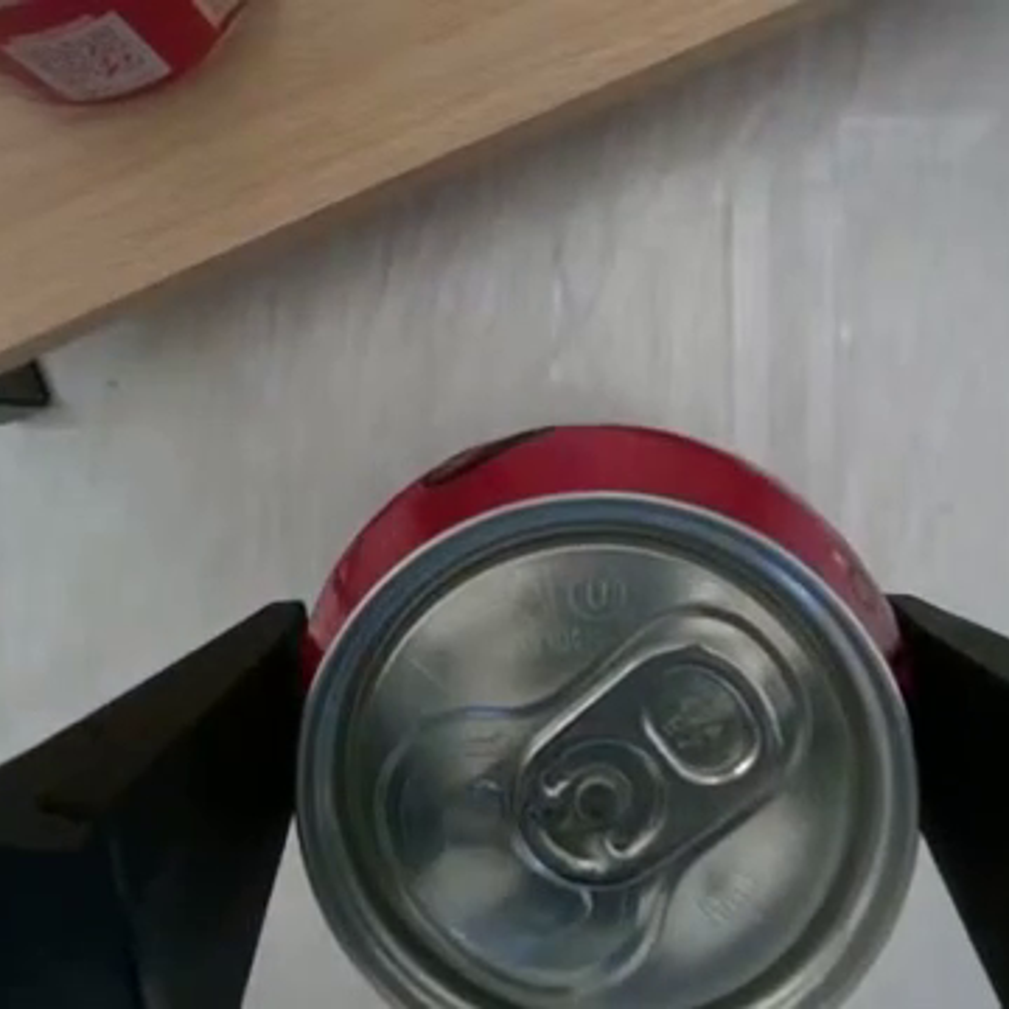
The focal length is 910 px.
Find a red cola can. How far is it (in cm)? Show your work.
Position in the image: (606, 760)
Opposite edges: (306, 717), (903, 717)
Apparent span = 903 − 306 = 597 px
True span ≈ 5.4 cm
Depth = focal length × true span / apparent span = 910 × 5.4 / 597 = 8.2 cm
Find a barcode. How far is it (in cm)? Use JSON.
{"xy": [91, 57], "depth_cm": 12.5}
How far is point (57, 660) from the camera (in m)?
0.20
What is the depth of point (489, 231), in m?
0.20
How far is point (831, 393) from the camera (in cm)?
19.8
